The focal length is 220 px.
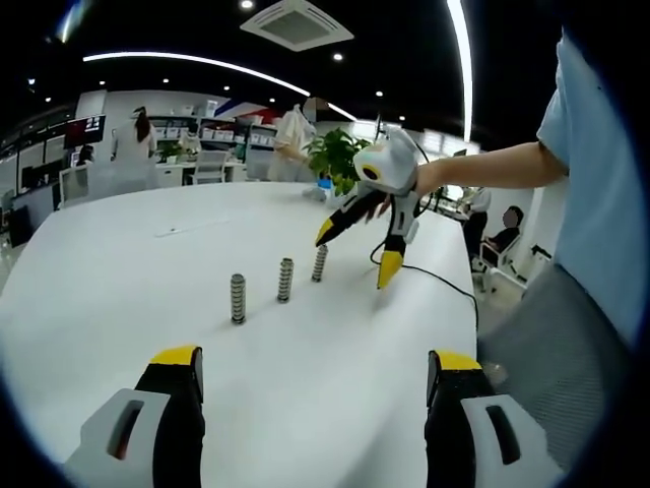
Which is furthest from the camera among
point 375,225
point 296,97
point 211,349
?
point 296,97

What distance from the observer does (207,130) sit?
4.309 meters

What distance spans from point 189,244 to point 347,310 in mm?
309

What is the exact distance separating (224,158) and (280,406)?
3.255 metres

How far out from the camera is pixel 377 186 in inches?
11.33

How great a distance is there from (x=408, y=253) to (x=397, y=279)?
174 mm

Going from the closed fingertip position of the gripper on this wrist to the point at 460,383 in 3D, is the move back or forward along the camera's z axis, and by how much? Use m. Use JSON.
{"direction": "back", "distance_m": 0.053}

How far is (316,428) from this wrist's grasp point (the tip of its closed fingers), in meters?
0.077

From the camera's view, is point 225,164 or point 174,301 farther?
point 225,164

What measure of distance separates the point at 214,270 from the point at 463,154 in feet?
9.532

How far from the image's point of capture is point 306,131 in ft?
4.815

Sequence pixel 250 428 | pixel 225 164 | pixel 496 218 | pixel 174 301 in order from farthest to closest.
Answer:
pixel 496 218
pixel 225 164
pixel 174 301
pixel 250 428

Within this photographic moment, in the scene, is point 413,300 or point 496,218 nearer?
point 413,300

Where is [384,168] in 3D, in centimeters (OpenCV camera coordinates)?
(7.9, -10.3, 24.0)

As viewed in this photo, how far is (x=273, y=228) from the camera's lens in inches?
20.32

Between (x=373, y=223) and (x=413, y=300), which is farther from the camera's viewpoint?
(x=373, y=223)

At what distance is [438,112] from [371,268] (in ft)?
16.872

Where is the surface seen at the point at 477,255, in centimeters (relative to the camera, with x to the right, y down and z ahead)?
(222.5, 4.2, 242.9)

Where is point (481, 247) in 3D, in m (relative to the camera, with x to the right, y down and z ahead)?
(2.023, -0.064, 2.124)

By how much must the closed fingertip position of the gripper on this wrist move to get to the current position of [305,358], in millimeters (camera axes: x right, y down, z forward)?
(-18, 44, 75)

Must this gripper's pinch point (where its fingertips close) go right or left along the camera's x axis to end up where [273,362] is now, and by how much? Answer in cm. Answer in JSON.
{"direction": "left", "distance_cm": 4.6}

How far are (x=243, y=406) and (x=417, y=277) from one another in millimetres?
391

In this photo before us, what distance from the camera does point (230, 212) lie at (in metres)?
0.571

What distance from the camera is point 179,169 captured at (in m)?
2.202

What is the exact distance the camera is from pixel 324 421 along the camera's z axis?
131mm

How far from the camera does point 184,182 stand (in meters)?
2.498

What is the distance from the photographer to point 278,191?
1.031 m
